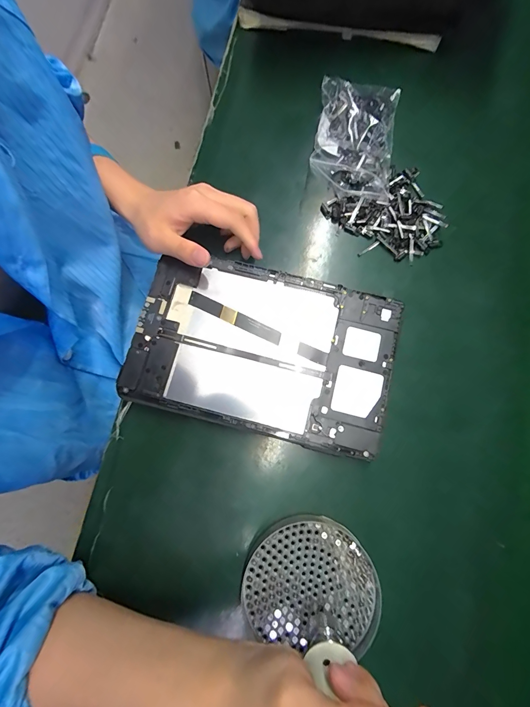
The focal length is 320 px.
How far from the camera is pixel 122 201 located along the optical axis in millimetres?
315

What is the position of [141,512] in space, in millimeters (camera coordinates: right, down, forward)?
(-116, 149, 298)

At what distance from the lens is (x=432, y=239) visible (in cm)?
33.9

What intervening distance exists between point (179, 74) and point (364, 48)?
4.916 ft

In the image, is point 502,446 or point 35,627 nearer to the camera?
point 35,627

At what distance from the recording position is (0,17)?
19.3cm

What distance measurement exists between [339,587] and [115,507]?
0.213m

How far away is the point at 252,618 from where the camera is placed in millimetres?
268

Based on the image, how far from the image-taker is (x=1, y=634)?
0.217m

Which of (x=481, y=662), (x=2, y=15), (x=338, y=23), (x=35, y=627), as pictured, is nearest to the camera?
(x=2, y=15)

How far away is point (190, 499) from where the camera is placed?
0.299 meters

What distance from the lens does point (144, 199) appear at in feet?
1.015

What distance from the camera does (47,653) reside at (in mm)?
218

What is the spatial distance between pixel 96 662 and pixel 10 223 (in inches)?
11.63

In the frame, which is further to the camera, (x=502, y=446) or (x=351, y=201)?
(x=351, y=201)

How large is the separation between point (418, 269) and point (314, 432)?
207mm

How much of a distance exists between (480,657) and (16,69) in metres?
0.567

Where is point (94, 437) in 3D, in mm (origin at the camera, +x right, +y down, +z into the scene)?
(-197, 97, 367)

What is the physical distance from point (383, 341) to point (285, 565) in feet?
0.717

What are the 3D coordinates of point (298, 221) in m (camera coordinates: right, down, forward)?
(0.038, -0.150, 0.360)

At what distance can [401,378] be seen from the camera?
12.85 inches

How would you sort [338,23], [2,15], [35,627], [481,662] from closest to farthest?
[2,15]
[35,627]
[481,662]
[338,23]

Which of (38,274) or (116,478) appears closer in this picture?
(38,274)
